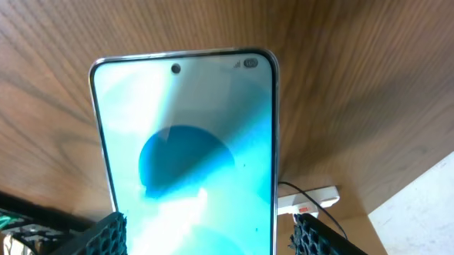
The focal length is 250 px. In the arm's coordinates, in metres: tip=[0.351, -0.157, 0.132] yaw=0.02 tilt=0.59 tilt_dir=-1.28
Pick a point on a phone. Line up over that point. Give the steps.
Phone: pixel (188, 139)
Going straight down, the gripper lands at: (203, 206)
Gap right in the image: about -0.002 m
Gap up in the image: about 0.020 m
Image right, in the arm's axes = (cos(yaw), sin(yaw)) = (cos(0.02), sin(0.02)) = (1.000, 0.020)
Image up, in the arm's axes = (-sin(yaw), cos(yaw)) = (-0.020, 1.000)
Move = gap right * image right + gap up * image up = -0.002 * (1.000, 0.020) + 0.020 * (-0.020, 1.000) = (-0.002, 0.020) m
New position = tip + move = (0.351, -0.157) + (-0.002, 0.020) = (0.349, -0.137) m
Length of the move = sqrt((-0.002)^2 + 0.020^2) = 0.02010 m
Lined up already (within 0.02 m)? 0.02010 >= 0.02, so no
